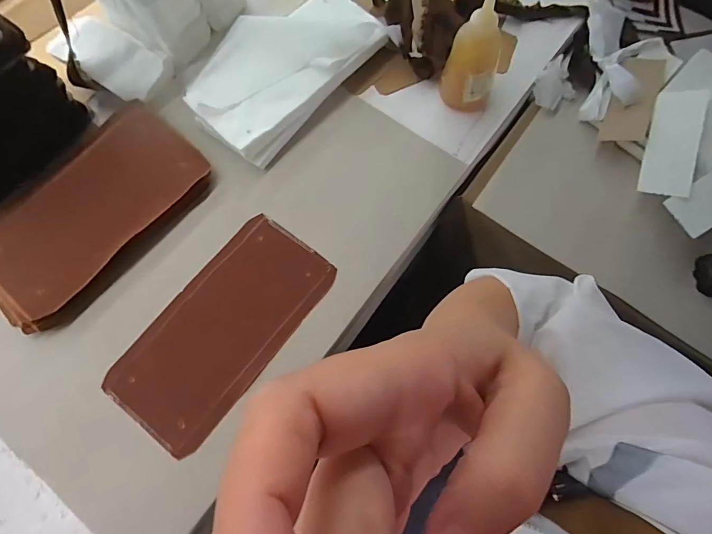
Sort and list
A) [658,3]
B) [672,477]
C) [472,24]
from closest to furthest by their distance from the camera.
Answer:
1. [672,477]
2. [472,24]
3. [658,3]

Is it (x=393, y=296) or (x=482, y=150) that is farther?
(x=393, y=296)

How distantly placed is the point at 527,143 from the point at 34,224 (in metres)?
0.608

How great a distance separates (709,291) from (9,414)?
0.813 meters

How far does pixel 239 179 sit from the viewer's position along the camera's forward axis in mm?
516

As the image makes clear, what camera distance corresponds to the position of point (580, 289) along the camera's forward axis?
343mm

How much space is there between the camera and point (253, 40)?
518mm

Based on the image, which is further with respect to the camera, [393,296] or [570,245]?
[393,296]

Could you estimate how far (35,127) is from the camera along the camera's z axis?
0.490 metres

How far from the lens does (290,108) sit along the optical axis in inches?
19.64

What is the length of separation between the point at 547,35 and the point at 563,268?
1.100 ft

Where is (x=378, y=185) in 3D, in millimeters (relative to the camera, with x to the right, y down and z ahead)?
(28, -100, 508)

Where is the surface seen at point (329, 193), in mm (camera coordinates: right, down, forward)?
(-33, -90, 512)

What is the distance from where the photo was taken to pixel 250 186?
51.5 cm

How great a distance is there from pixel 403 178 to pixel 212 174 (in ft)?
0.770

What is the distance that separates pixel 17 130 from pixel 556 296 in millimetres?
593

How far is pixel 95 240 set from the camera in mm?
465

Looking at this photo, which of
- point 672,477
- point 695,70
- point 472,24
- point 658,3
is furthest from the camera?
point 658,3

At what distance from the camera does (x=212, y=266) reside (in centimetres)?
48.7

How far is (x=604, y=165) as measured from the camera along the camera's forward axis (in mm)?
518

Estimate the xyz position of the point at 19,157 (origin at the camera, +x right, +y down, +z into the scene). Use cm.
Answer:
(-39.3, -12.8, 49.0)

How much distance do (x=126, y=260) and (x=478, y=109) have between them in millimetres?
466

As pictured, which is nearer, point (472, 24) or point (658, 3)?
point (472, 24)
